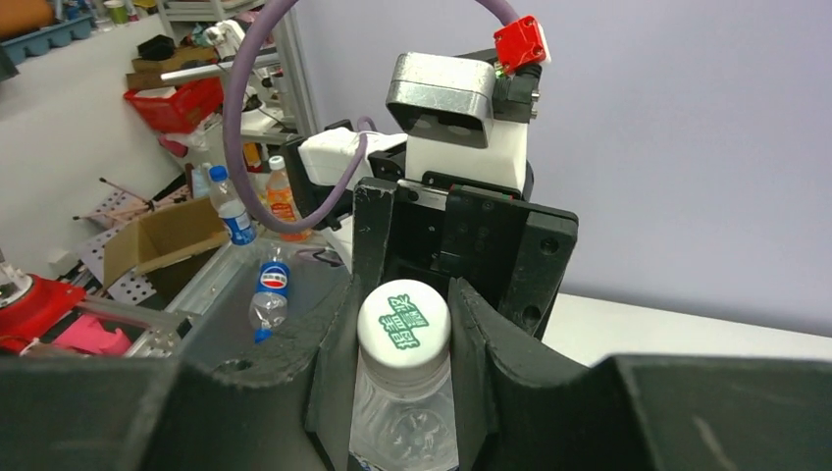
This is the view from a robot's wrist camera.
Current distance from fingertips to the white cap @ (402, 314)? Approximately 2.0 cm.
